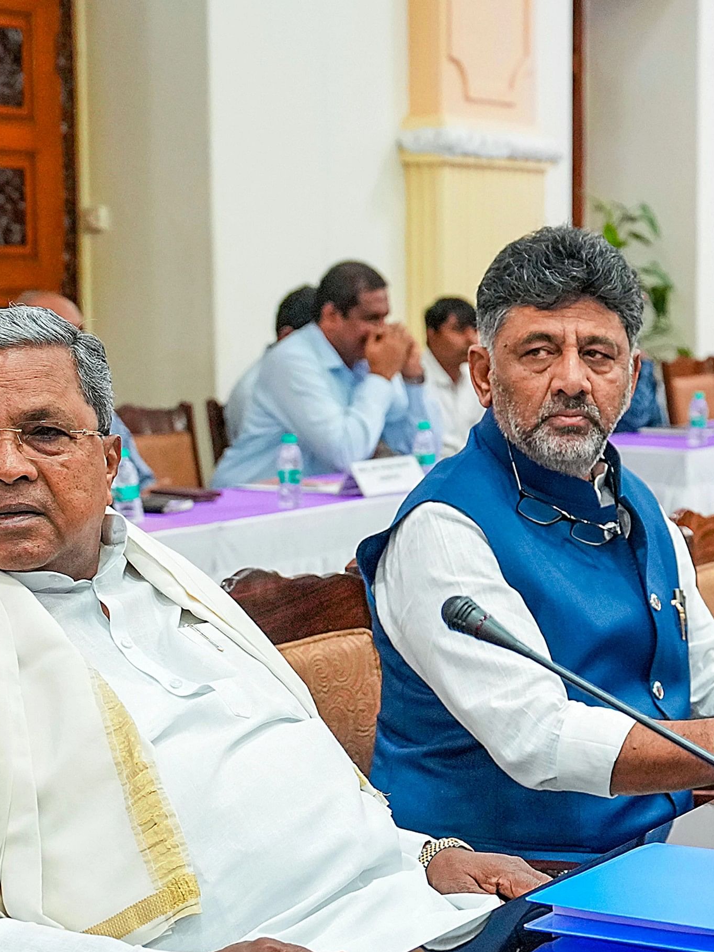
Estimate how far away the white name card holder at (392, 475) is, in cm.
425.0
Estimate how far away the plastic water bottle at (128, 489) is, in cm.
374.2
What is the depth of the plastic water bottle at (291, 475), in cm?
409.4
